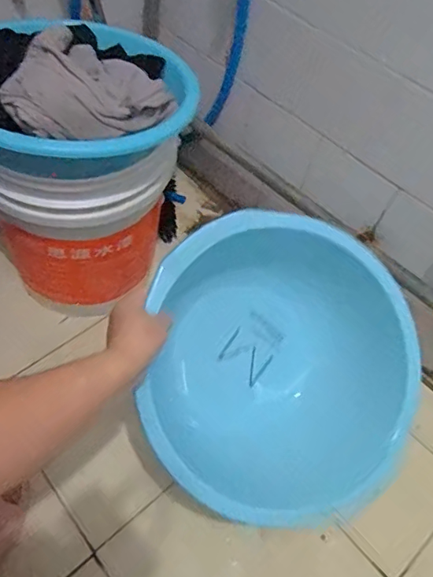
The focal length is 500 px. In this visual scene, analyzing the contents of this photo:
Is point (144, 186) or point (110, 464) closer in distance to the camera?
point (144, 186)

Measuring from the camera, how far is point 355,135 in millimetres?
810

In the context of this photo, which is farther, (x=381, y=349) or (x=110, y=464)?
(x=110, y=464)

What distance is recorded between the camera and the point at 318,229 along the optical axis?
2.080ft

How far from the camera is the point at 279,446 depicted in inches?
27.40

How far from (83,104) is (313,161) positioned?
1.532ft

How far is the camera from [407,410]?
2.090 feet

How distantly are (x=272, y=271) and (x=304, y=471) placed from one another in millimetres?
262

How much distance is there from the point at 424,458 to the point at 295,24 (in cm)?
72.2

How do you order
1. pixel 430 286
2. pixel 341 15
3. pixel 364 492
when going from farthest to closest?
pixel 430 286 → pixel 341 15 → pixel 364 492

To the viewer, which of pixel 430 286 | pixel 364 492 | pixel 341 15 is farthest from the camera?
pixel 430 286

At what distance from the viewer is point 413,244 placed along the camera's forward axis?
2.588ft

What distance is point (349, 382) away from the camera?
711 millimetres

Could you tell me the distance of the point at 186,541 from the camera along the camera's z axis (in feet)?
2.471

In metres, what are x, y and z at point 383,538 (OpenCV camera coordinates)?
(0.242, 0.367, 0.793)

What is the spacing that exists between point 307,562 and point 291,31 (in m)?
0.801

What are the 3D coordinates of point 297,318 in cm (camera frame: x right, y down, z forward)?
(11.6, 4.1, 74.3)

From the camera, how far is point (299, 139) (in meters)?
0.872

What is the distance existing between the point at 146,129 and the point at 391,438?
0.474 meters

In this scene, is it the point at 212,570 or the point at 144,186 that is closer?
the point at 144,186

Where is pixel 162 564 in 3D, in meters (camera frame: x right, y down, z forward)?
(-0.080, 0.389, 0.734)

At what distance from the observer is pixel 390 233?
0.807 meters

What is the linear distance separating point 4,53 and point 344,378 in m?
0.649
